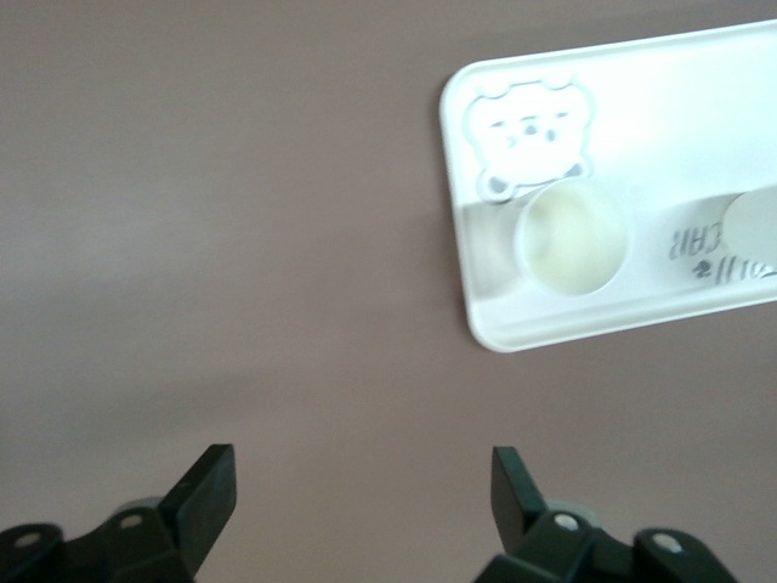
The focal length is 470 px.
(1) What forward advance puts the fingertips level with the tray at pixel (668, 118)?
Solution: 220 mm.
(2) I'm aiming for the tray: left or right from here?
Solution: Right.
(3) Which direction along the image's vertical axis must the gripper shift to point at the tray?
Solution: Up.
